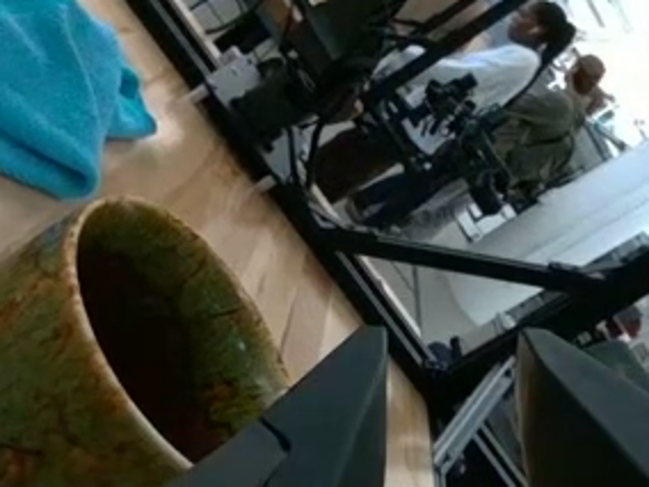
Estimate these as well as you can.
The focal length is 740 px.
[INFO] spatial distance the tan-brown mug at (97,369) to the spot at pixel (286,115): 64.4 centimeters
[INFO] spatial distance the spot at pixel (44,19) to the spot at pixel (300,37): 37.2 centimeters
[INFO] spatial distance the spot at pixel (1,216) to the spot at pixel (218,474): 34.4 centimeters
[INFO] spatial distance the spot at pixel (69,35) to the spot at pixel (83,483): 34.4 centimeters
[INFO] nearer the camera, the spot at pixel (1,216) or the tan-brown mug at (97,369): The tan-brown mug at (97,369)
[INFO] deeper object, the spot at pixel (69,35) vs the spot at pixel (218,474): The spot at pixel (69,35)
